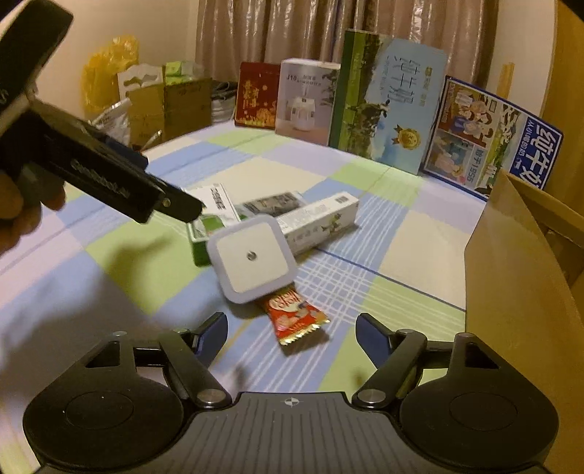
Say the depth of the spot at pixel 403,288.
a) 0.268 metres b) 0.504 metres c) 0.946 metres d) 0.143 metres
a
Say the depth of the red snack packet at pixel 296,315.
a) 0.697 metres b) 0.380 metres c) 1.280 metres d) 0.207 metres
d
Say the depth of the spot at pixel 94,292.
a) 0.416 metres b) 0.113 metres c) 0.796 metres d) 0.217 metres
d
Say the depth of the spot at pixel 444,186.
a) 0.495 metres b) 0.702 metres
a
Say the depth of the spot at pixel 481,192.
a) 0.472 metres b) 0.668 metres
a
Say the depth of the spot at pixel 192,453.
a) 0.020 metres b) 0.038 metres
b
